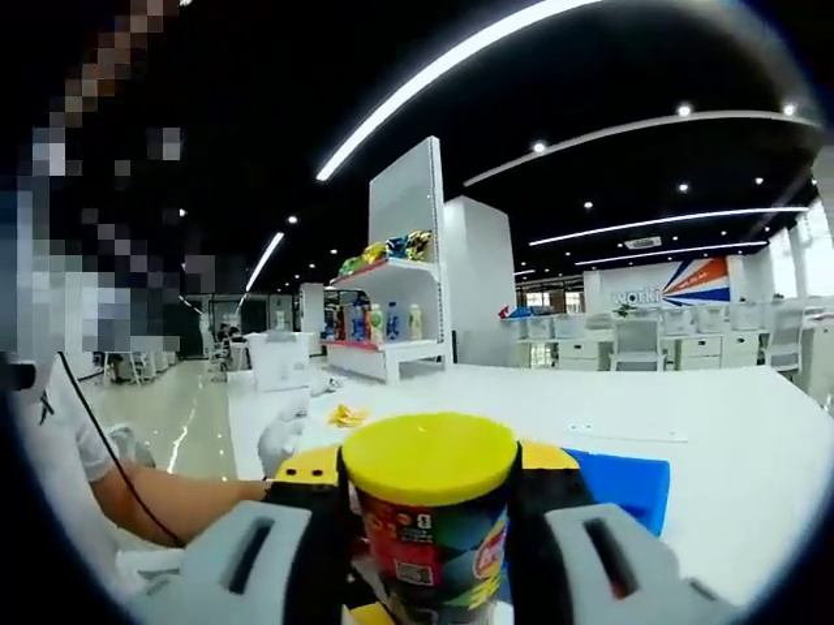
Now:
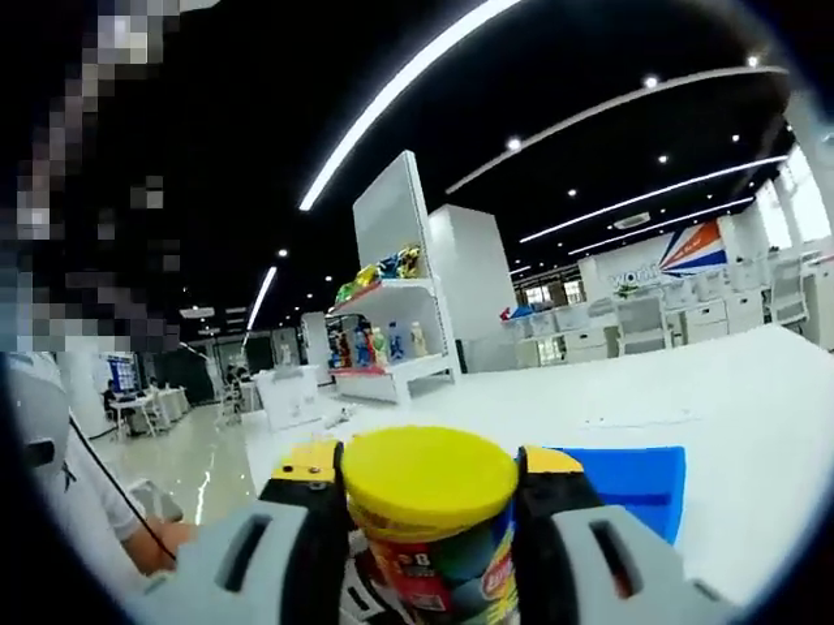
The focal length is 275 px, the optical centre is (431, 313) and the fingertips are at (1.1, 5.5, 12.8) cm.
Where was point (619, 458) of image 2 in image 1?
[606, 464]
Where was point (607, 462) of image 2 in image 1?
[594, 466]
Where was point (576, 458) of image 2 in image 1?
[572, 455]
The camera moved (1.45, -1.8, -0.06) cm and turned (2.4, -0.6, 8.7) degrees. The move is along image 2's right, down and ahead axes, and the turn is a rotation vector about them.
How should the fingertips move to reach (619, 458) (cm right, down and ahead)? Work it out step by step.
Match in image 1: (606, 464)
Lens distortion: significant, but it mostly cancels in the depth
With the camera's turn undone = (606, 464) rotated by (-2.4, 0.6, -8.7) degrees = (636, 451)
Shift in x = 636 - 619 = 17 px
Pixels from centre = 636 - 431 = 205 px
Depth = (focal length × move right - pixels from centre × move ahead) / shift = (275 × 1.45 - 205 × (-0.06)) / 17 = (398.75 - (-12.3)) / 17 = 411.05 / 17 = 24.2 cm
Right of the camera ≈ 23.0 cm
Down from the camera ≈ 17.7 cm
From the fingertips = (right, down, depth) - fingertips = (23.0, 17.7, 24.2) - (1.1, 5.5, 12.8) = (21.9, 12.2, 11.4) cm
Is that point where the fingertips would close? no
